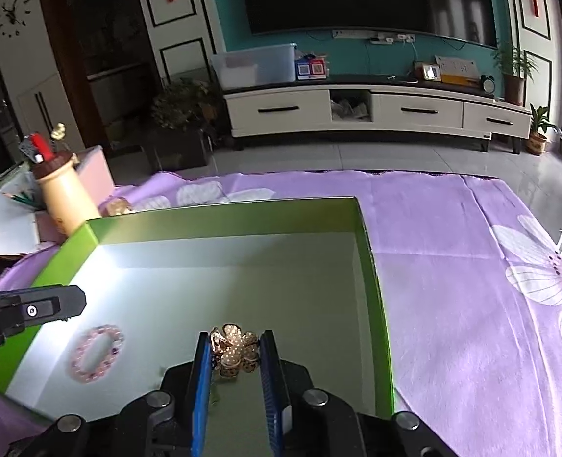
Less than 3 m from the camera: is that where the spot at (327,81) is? yes
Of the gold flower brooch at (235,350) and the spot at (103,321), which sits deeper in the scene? the spot at (103,321)
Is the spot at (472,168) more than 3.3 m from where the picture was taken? no
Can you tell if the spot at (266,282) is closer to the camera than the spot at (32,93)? yes
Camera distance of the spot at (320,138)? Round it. ~1.81 m
